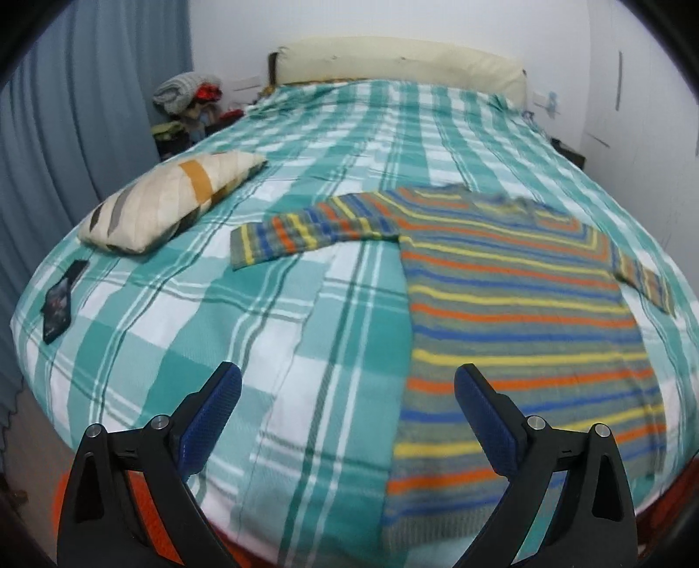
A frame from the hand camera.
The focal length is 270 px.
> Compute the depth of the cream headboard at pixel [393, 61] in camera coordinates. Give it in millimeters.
1171 millimeters.
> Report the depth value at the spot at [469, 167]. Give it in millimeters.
588 millimeters.
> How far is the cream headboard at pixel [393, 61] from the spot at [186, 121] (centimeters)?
153 centimeters.
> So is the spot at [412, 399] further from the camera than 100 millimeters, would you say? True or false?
True.
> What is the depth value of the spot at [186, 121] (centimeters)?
148 centimeters.
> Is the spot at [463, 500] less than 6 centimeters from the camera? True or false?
False.
